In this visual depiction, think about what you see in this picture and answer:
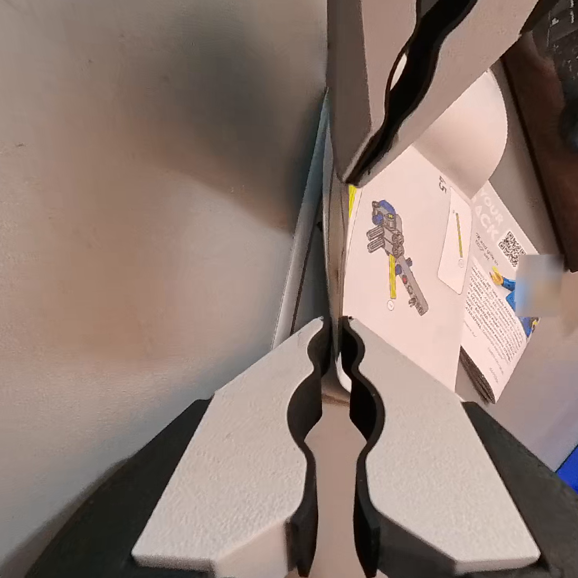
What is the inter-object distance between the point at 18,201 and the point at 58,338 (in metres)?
0.04

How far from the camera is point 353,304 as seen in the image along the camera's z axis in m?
0.17

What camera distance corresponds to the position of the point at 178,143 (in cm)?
15.6

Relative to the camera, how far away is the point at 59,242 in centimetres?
12.8

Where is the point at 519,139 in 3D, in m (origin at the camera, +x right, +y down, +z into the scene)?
(0.167, -0.103, 0.310)

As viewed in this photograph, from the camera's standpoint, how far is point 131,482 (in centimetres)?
7.4

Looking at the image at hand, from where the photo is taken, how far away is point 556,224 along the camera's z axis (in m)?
0.31

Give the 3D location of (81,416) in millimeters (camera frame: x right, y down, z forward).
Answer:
(-55, 36, 116)

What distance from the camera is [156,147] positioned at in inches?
5.97

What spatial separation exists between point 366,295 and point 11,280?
120mm

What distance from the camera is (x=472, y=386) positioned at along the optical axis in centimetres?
21.3

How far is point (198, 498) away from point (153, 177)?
0.11 m

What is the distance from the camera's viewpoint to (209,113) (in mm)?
167

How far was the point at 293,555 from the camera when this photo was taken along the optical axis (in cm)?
6.7

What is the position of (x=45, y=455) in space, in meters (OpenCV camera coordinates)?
(-0.061, 0.044, 0.110)
